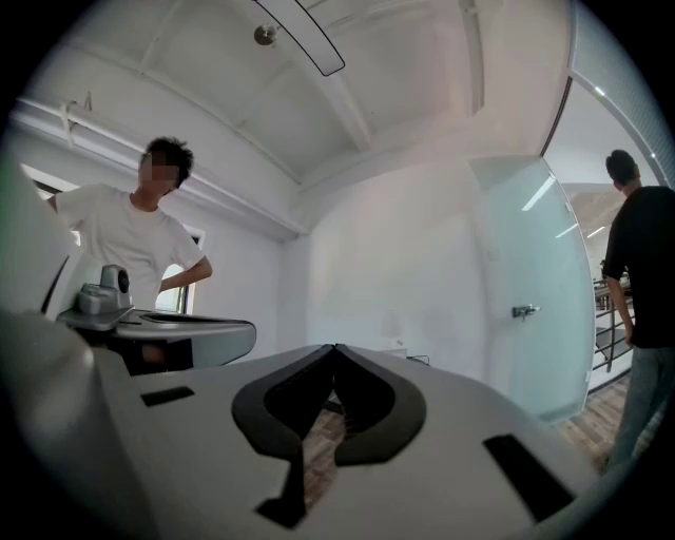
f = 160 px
Q: Could you estimate how far the spot at (x=282, y=129) is from the camera? Reply in plain English.
A: It's about 1.80 m away.
Q: Check if the spot at (x=278, y=224) is closer to camera than the spot at (x=274, y=252).
A: Yes
Q: From where this photo was taken, how far away is the spot at (x=351, y=190)? Reply in plain English.
A: Approximately 1.81 m.
Q: 0.8 m — is the spot at (x=227, y=150) closer than that to the camera?
A: No
Q: How long would a straight line from the spot at (x=227, y=150) to the spot at (x=226, y=175) be? Reply in plain English.
A: I get 0.43 m.
Q: need distance the spot at (x=278, y=224) to the spot at (x=274, y=252)
Reply in plain English.
A: About 0.49 m apart.
Q: The spot at (x=226, y=175) is how far from the camera? Reply in plain English.
A: 1.59 m or so.
